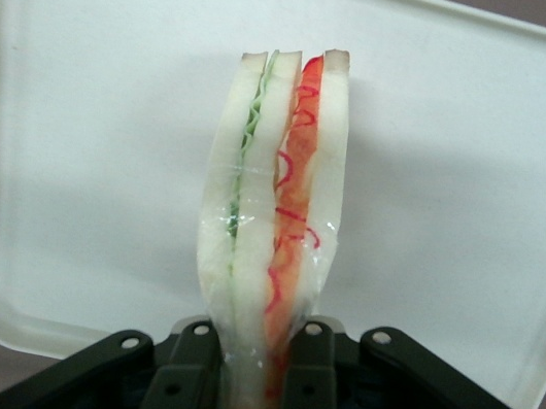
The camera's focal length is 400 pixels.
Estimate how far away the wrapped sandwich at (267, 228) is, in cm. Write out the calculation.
Physical span ≈ 4.4 cm
Opposite edges: (199, 221), (336, 236)
Apparent span = sqrt((336 - 199)^2 + (236 - 221)^2) = 138 px
Depth = focal length * physical span / apparent span = 400 * 4.4 / 138 = 12.8 cm
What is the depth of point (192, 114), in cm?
23.0
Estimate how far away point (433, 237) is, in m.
0.249
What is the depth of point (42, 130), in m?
0.232
